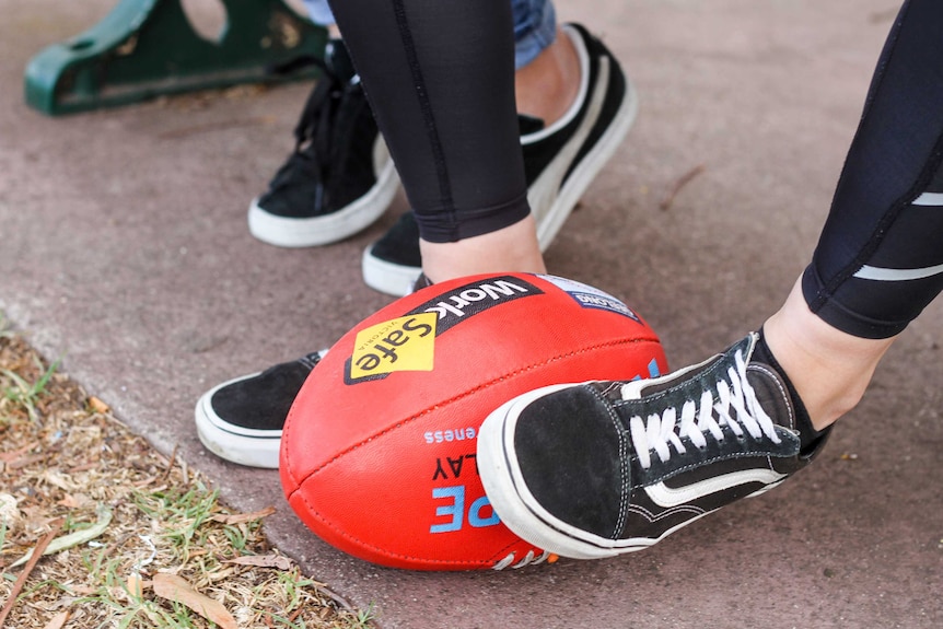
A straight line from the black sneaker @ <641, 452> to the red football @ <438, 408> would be 13.1 centimeters long.
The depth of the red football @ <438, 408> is 89.5 centimeters.
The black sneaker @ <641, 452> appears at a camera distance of 89.2 centimeters.
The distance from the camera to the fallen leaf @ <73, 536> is 96.8 centimeters.
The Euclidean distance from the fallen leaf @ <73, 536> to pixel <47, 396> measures 18.3 centimeters.
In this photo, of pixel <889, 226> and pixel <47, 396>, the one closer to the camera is pixel <889, 226>.
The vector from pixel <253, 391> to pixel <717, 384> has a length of 34.4 centimeters.
